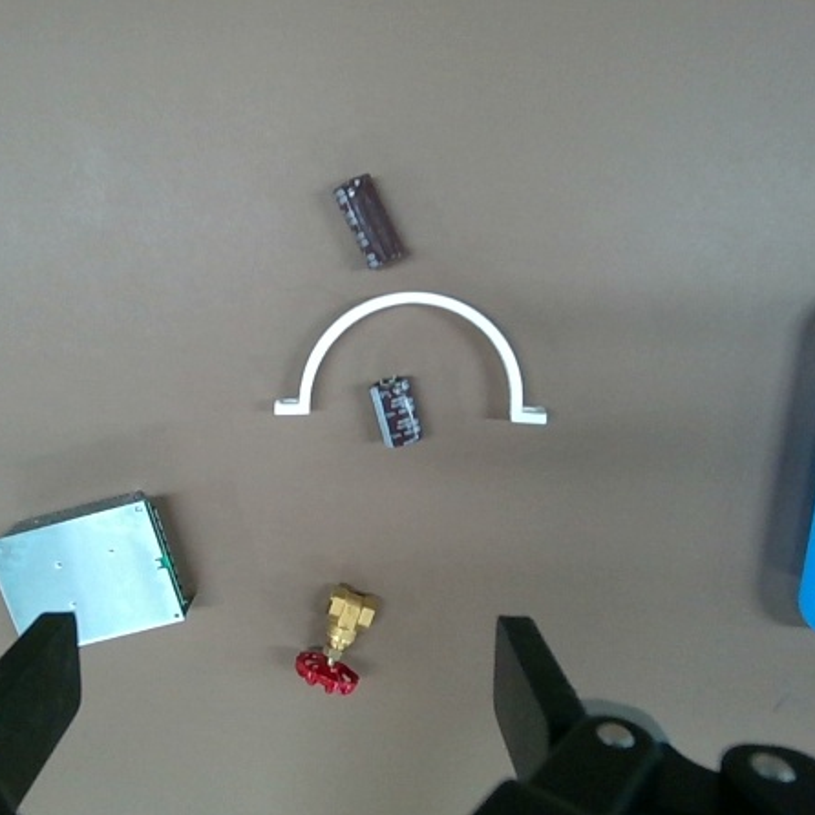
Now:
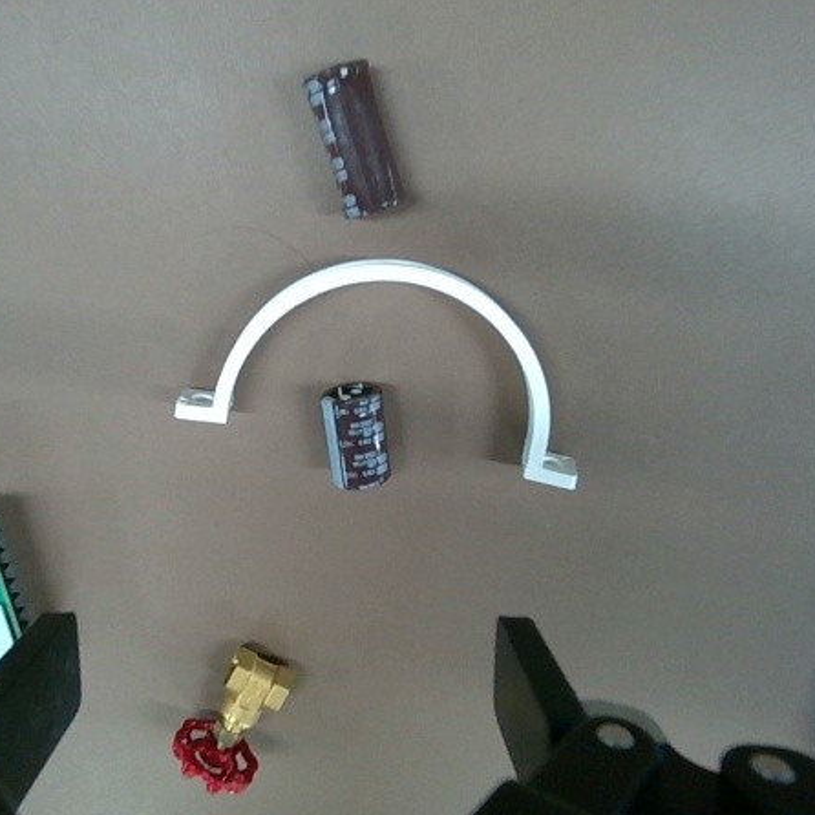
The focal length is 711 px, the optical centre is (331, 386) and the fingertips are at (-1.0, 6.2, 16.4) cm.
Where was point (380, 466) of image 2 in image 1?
[415, 427]
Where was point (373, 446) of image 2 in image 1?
[408, 414]
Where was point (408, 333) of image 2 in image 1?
[420, 338]
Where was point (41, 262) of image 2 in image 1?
[172, 329]
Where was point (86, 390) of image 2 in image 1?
[209, 410]
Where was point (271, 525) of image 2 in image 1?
[345, 487]
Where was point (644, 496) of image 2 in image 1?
[595, 425]
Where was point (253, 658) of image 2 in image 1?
[345, 592]
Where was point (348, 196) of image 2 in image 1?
[369, 254]
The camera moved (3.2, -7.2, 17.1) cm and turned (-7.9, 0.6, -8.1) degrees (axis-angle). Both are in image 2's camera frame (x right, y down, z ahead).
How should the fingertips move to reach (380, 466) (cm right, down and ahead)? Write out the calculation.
Same point in image 1: (415, 427)
Lens distortion: small
With the camera's turn undone = (415, 427) rotated by (7.9, -0.6, 8.1) degrees = (408, 340)
Disparity in y = 340 - 466 = -126 px
Pixels from centre = 340 - 386 = -46 px
Depth = (focal length * move down - pixels from centre * move ahead) / disparity = (711 * (-7.2) - (-46) * 17.1) / (-126) = (-5119.2 - (-786.6)) / (-126) = -4332.6 / (-126) = 34.4 cm
Right of the camera = (x - centre x) * depth / focal length = (380 - 331) * 34.4 / 711 = 2.4 cm
Down from the camera = (y - centre y) * depth / focal length = (466 - 386) * 34.4 / 711 = 3.9 cm
From the fingertips = (right, down, depth) - fingertips = (2.4, 3.9, 34.4) - (-1.0, 6.2, 16.4) = (3.4, -2.3, 18.0) cm
Would closing now pinch that exact spot? no
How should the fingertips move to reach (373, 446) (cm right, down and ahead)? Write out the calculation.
Same point in image 1: (408, 414)
Lens distortion: small
With the camera's turn undone = (408, 414) rotated by (7.9, -0.6, 8.1) degrees = (403, 326)
Disparity in y = 326 - 446 = -120 px
Pixels from centre = 326 - 386 = -60 px
Depth = (focal length * move down - pixels from centre * move ahead) / disparity = (711 * (-7.2) - (-60) * 17.1) / (-120) = (-5119.2 - (-1026)) / (-120) = -4093.2 / (-120) = 34.1 cm
Right of the camera = (x - centre x) * depth / focal length = (373 - 331) * 34.1 / 711 = 2.0 cm
Down from the camera = (y - centre y) * depth / focal length = (446 - 386) * 34.1 / 711 = 2.9 cm
From the fingertips = (right, down, depth) - fingertips = (2.0, 2.9, 34.1) - (-1.0, 6.2, 16.4) = (3.0, -3.3, 17.7) cm
Would closing now pinch that exact spot? no
